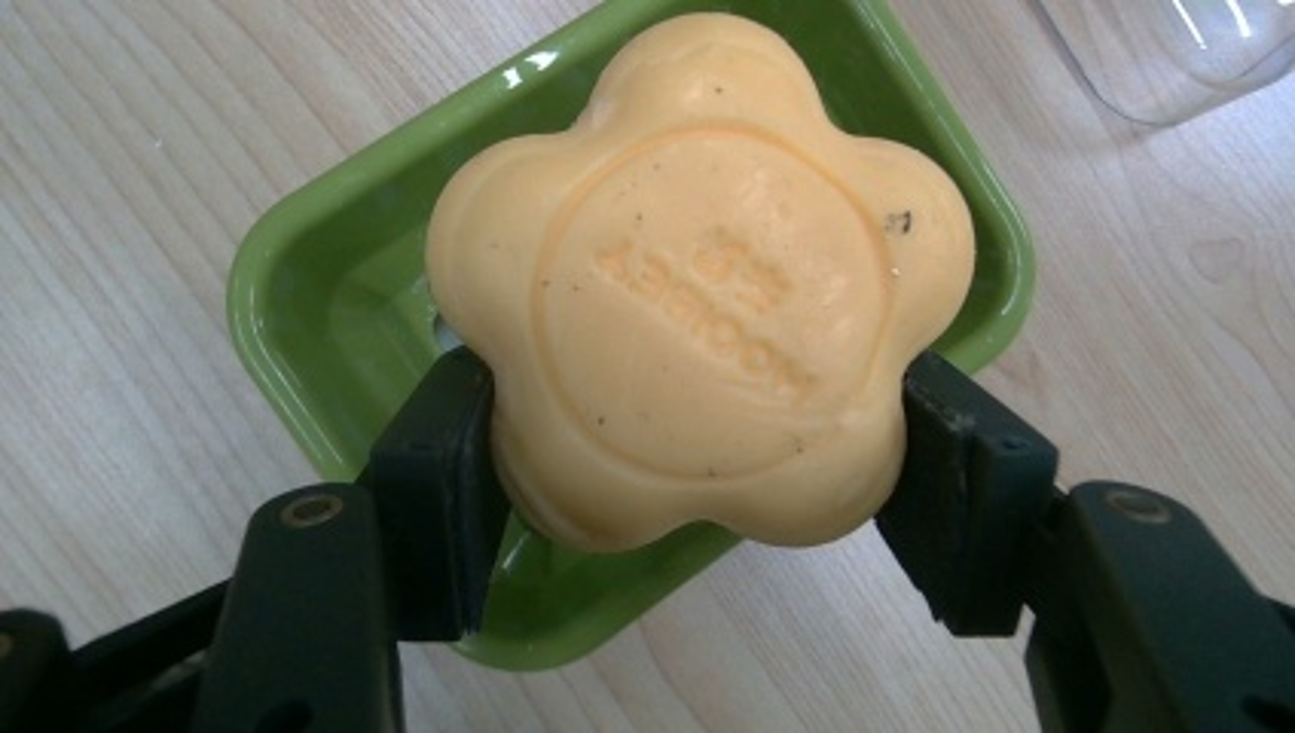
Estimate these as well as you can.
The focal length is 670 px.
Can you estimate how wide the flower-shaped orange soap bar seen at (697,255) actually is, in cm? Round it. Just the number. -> 6
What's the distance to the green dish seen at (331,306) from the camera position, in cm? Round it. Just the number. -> 12
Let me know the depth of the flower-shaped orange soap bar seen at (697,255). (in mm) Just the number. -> 65
